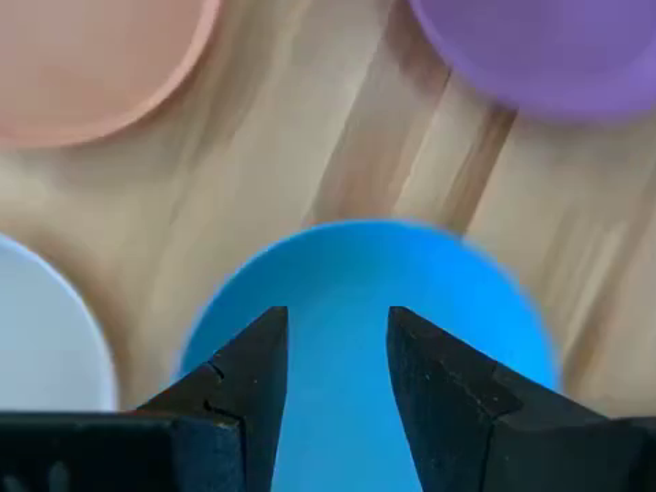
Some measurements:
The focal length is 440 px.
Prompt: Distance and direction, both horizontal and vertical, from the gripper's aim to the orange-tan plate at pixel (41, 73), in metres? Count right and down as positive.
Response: [-0.151, -0.064]

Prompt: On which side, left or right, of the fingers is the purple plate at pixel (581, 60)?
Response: right

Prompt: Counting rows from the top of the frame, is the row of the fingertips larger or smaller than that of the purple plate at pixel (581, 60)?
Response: Larger.

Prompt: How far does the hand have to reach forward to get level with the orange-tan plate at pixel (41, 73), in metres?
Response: 0.156

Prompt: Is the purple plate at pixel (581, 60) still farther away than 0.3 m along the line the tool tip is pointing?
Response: Nope.

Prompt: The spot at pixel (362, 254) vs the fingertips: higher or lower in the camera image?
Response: Higher.

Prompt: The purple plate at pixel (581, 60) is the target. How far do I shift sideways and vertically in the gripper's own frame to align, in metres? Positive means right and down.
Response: [0.147, -0.071]

